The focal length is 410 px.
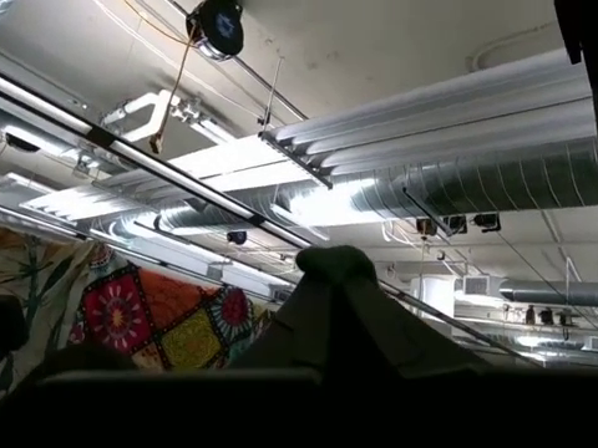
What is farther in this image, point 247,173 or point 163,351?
point 247,173

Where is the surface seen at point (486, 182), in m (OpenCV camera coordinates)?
(0.998, -0.222, 2.184)

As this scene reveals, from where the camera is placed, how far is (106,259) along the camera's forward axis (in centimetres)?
151.1

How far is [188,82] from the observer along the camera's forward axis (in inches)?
94.52

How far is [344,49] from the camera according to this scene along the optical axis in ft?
6.503

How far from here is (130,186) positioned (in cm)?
307.7

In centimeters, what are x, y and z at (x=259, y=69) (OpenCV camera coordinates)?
(-21.7, -85.4, 221.5)

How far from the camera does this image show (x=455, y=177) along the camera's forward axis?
221.5 cm

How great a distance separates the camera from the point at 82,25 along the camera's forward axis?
2.056 meters

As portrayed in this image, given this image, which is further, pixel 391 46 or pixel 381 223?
pixel 381 223

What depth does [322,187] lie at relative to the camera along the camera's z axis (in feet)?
8.136

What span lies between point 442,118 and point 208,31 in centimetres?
108.6

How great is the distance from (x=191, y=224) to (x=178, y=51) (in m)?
1.517

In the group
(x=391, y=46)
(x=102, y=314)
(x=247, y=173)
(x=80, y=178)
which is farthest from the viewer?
(x=80, y=178)

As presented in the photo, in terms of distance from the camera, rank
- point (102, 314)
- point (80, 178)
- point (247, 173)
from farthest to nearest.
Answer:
1. point (80, 178)
2. point (247, 173)
3. point (102, 314)

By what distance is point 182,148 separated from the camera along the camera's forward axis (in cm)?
296.6

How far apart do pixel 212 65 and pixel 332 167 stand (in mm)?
879

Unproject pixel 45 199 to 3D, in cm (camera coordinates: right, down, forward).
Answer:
(-224.3, -21.5, 346.8)

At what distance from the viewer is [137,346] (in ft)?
5.007

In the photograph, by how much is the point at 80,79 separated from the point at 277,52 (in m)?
1.330

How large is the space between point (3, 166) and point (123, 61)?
2005 mm

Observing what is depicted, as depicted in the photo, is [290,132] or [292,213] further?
[292,213]

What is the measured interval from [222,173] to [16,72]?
142.9 centimetres
